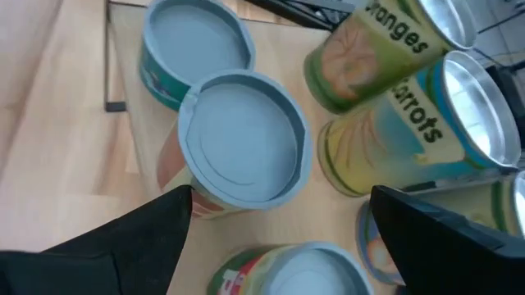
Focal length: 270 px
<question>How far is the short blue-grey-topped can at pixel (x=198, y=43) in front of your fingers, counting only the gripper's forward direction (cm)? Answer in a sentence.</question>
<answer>Projected onto the approach axis, the distance from the fingertips to the short blue-grey-topped can at pixel (x=198, y=43) comes to 6.4 cm.</answer>
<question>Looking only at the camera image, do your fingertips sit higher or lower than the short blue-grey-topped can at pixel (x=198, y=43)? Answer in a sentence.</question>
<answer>The fingertips are lower in the camera image.</answer>
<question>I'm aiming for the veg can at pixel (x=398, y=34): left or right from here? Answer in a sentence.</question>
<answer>The lateral correction needed for the veg can at pixel (x=398, y=34) is to the right.</answer>
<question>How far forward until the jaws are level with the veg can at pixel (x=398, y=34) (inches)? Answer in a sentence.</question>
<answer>The approach-axis offset between the TCP and the veg can at pixel (x=398, y=34) is 3.1 in.</answer>
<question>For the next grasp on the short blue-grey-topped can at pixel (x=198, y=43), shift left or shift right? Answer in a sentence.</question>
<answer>Relative to the gripper, the short blue-grey-topped can at pixel (x=198, y=43) is on the left.</answer>
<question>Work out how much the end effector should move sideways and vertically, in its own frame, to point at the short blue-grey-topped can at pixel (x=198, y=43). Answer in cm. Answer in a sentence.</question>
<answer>In the gripper's own frame, pointing the fingers straight at the short blue-grey-topped can at pixel (x=198, y=43) calls for a shift of 4.5 cm left and 5.9 cm up.</answer>
